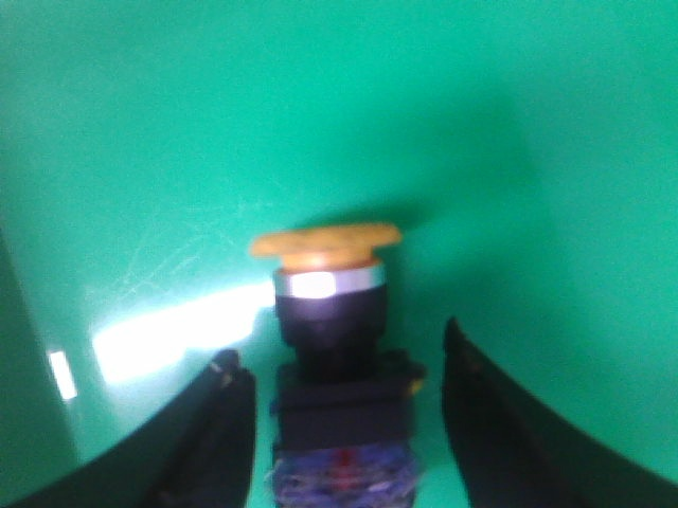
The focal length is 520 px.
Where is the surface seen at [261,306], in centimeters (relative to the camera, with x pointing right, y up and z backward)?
(-2.0, -1.8, -14.2)

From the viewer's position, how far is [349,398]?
0.354ft

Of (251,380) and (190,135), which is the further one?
(190,135)

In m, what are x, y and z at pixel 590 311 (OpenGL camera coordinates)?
(0.070, -0.019, -0.144)

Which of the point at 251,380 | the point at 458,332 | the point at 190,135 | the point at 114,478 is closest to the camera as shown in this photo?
the point at 114,478

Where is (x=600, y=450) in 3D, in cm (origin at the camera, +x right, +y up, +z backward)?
(3.7, -2.9, -7.3)

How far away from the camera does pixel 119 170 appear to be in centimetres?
14.3

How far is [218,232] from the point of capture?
0.142 metres

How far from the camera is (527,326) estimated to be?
0.472ft

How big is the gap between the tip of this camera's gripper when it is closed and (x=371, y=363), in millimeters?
7

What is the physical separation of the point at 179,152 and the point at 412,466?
3.85 inches

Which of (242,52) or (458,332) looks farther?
(242,52)

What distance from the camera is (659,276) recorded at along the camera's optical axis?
0.472 feet

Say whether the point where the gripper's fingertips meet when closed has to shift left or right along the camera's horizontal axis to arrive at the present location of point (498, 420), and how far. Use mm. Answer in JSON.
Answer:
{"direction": "right", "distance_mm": 23}

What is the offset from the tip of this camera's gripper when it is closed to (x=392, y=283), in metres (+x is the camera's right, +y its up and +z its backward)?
(0.013, 0.021, -0.027)

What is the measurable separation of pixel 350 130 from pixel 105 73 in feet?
0.223

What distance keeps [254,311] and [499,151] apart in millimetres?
80

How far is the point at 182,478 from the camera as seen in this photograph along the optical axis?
0.071 metres

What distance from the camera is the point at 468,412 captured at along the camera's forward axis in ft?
0.274

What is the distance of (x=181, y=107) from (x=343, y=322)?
0.076 meters

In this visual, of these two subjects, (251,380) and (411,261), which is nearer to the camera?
(251,380)

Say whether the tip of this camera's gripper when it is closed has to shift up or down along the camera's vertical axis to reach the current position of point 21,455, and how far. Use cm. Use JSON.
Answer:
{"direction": "down", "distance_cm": 2.4}

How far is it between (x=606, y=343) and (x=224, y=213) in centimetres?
11.0

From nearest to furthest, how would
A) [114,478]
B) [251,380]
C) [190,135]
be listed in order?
[114,478]
[251,380]
[190,135]

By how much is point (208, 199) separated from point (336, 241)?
0.047 metres

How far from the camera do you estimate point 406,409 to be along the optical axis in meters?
0.108

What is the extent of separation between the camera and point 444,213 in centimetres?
14.4
